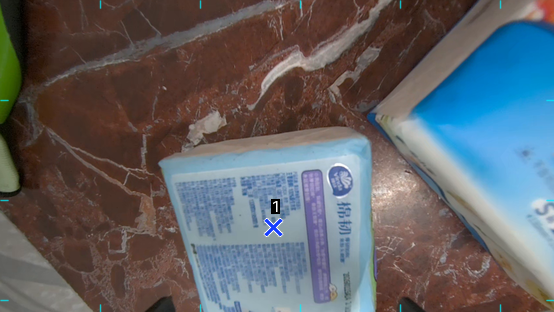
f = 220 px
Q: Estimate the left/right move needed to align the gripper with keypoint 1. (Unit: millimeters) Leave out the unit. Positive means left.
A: 7
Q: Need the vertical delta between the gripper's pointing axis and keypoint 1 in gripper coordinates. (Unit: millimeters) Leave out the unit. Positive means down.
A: -25
